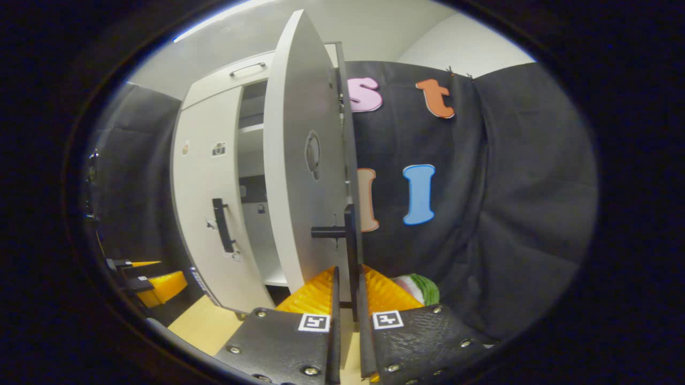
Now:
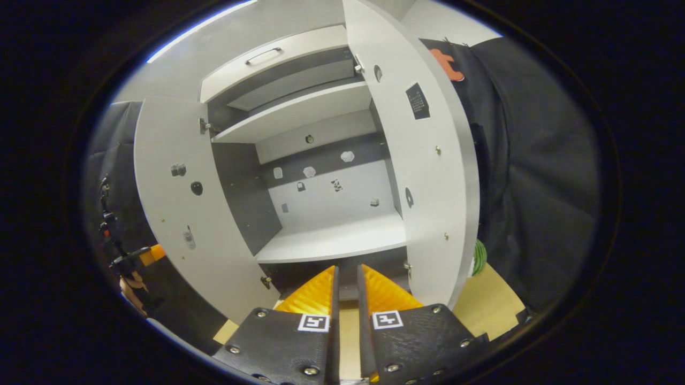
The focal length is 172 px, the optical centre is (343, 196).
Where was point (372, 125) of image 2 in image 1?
[342, 158]
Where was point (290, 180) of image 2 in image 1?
[252, 200]
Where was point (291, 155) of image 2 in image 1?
[256, 176]
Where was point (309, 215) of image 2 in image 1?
[264, 240]
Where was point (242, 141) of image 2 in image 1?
hidden
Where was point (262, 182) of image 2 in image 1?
hidden
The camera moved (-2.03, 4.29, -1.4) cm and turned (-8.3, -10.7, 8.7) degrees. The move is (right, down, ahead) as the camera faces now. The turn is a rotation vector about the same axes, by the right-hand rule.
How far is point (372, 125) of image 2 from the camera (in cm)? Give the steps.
Same point in image 1: (342, 158)
Lens distortion: too large to triangulate
Depth by eye ~ 47.6 cm
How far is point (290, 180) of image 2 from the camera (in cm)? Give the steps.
Same point in image 1: (252, 200)
Lens distortion: too large to triangulate
Depth by eye ~ 55.7 cm
